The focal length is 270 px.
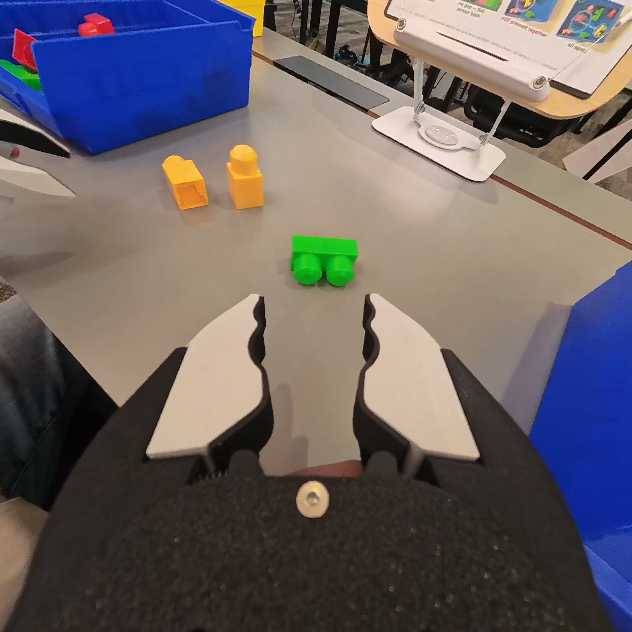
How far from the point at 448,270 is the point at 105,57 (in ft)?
1.398

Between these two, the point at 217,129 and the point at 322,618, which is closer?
the point at 322,618

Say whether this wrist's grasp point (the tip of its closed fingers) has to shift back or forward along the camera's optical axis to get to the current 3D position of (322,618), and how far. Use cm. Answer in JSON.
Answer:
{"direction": "back", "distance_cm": 10.7}

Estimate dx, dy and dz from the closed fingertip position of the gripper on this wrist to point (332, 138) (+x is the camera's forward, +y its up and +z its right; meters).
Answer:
(0.293, 0.283, 0.027)

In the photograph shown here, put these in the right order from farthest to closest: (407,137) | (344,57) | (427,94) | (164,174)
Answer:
(344,57), (427,94), (407,137), (164,174)

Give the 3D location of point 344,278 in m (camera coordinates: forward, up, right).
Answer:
(0.255, 0.036, 0.027)

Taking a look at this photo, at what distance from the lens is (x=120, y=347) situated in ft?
0.674

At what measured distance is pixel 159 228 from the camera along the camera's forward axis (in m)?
0.276

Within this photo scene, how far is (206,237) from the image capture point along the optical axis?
0.279m

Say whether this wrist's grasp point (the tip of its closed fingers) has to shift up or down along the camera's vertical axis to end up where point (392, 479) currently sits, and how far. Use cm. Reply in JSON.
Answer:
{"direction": "down", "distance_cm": 4.2}

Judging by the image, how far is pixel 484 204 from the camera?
15.76 inches

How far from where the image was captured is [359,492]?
5.0cm

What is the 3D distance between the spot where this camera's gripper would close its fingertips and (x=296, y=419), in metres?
0.103

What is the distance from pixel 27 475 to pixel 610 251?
2.720 feet

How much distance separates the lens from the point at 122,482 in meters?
0.055

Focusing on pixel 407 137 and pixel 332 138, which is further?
pixel 407 137

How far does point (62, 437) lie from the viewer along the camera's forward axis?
36.5cm

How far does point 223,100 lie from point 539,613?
1.819ft

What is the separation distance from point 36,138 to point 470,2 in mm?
494

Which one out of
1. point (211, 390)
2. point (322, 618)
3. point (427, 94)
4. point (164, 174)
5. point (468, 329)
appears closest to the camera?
point (322, 618)

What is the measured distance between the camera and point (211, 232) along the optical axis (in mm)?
284

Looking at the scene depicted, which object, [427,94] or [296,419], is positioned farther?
[427,94]

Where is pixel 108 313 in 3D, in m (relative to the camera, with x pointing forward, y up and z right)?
(0.218, 0.002, -0.171)

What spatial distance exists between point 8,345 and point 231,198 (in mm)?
353

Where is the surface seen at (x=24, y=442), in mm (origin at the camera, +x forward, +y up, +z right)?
(326, -155, -359)

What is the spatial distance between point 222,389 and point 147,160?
381mm

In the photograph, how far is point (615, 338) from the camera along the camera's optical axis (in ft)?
0.657
